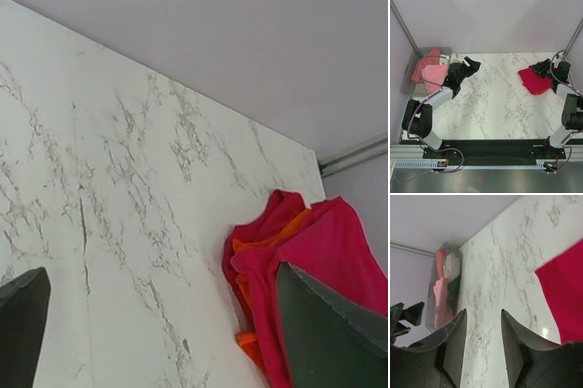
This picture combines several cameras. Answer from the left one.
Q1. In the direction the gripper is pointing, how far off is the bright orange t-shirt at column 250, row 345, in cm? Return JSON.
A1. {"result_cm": 13.6}

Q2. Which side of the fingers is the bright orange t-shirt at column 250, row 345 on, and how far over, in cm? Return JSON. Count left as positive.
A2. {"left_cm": -9.4}

